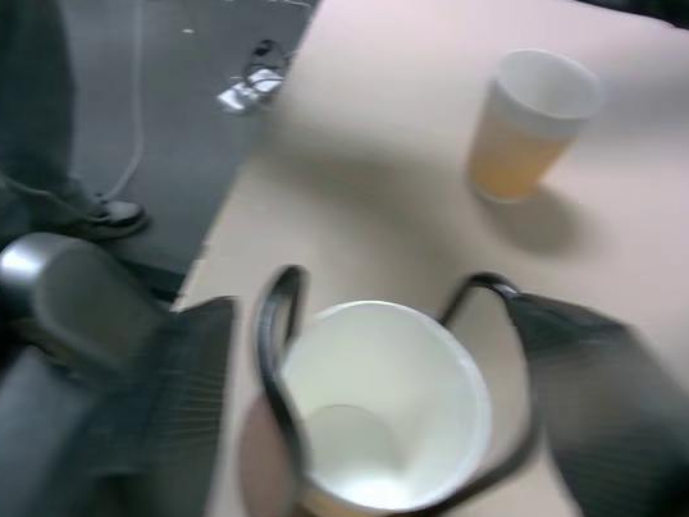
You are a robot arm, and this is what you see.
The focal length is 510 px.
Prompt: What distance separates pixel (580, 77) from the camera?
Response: It's roughly 341 millimeters from the lens.

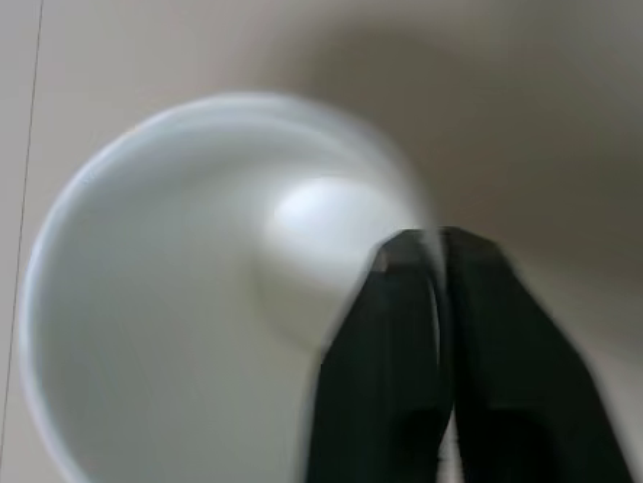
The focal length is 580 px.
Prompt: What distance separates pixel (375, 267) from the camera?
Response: It's roughly 80 millimeters from the lens.

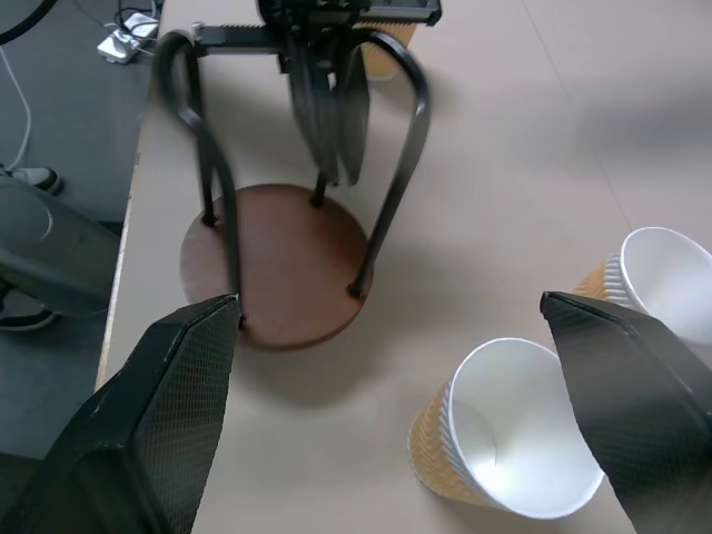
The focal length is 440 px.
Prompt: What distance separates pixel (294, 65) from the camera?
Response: It's roughly 178 millimeters from the lens.

